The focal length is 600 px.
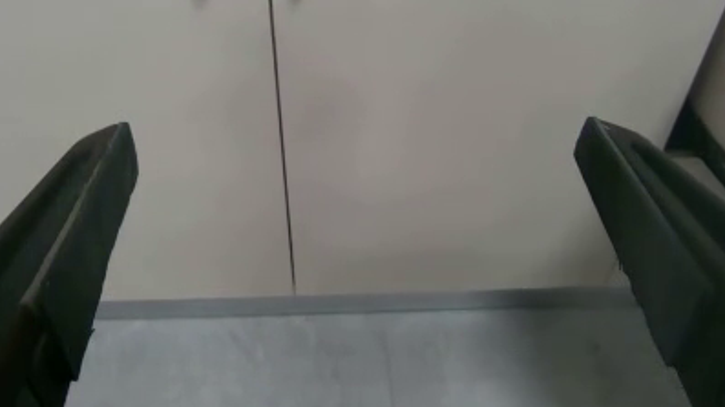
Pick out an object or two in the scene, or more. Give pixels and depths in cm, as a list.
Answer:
- cabinet doors (287, 50): 53.8 cm

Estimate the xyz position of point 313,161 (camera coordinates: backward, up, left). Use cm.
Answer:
(-63.3, 4.5, 5.3)

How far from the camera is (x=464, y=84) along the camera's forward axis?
582 millimetres

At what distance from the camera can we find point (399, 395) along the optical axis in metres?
0.825

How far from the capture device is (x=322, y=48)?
54.0 cm

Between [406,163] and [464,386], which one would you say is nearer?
[406,163]

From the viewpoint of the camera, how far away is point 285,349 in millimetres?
862

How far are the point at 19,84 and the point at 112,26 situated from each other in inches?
4.57

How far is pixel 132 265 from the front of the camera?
0.722m

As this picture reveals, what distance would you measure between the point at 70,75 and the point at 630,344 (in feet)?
2.629

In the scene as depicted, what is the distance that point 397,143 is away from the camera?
2.049 ft

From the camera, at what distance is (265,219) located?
2.264ft

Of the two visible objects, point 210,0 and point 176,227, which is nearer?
point 210,0

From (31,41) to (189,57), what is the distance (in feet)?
0.454

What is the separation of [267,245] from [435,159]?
22.8 cm

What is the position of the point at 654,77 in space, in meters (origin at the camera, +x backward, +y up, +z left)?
(-0.593, 0.122, -0.280)

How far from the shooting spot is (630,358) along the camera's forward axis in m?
0.871
